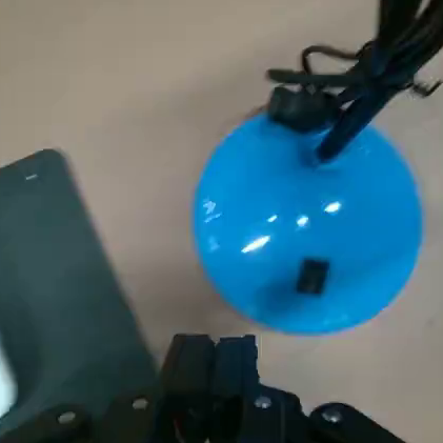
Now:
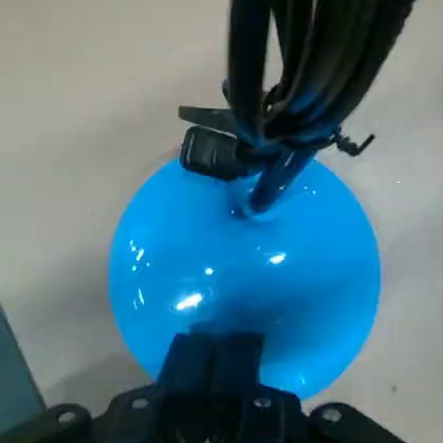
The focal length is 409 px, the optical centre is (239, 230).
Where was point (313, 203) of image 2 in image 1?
[366, 161]
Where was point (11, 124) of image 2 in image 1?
[109, 89]
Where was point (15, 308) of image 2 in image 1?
[113, 243]
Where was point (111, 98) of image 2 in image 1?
[193, 69]
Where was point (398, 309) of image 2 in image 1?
[435, 256]
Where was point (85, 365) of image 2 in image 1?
[171, 292]
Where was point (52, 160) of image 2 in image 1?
[144, 120]
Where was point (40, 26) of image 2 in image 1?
[134, 7]
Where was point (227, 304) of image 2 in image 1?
[292, 244]
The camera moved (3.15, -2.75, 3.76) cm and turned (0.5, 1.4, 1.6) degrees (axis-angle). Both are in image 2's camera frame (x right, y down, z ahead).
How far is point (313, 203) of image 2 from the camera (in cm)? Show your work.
Same point in image 1: (366, 161)
Lens distortion: small
With the camera's turn undone = (366, 161) rotated by (-0.5, -1.4, -1.6) degrees = (353, 162)
Disparity in y = 162 − 203 = -41 px
Pixels from centre = 162 − 230 = -68 px
Depth = (focal length × move down − pixels from centre × move ahead) / disparity = (409 × (-2.75) − (-68) × 3.76) / (-41) = (-1124.75 − (-255.68)) / (-41) = -869.07 / (-41) = 21.2 cm
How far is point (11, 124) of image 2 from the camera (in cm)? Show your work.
Same point in image 1: (109, 89)
Lens distortion: small
With the camera's turn undone = (109, 89) rotated by (-0.5, -1.4, -1.6) degrees = (94, 96)
Disparity in x = 94 − 11 = 83 px
Pixels from centre = 94 − 239 = -145 px
Depth = (focal length × move right − pixels from centre × move ahead) / disparity = (409 × 3.15 − (-145) × 3.76) / 83 = (1288.35 − (-545.2)) / 83 = 1833.55 / 83 = 22.1 cm
